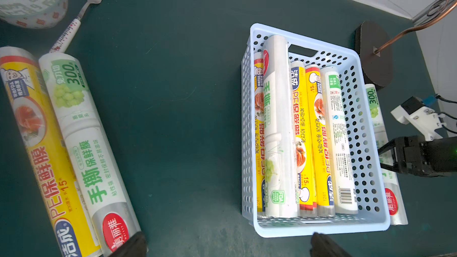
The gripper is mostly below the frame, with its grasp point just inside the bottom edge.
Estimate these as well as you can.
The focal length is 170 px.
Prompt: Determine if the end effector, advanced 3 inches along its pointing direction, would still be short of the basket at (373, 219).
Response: yep

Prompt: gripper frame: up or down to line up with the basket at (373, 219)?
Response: down

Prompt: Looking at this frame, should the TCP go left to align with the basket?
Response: nope

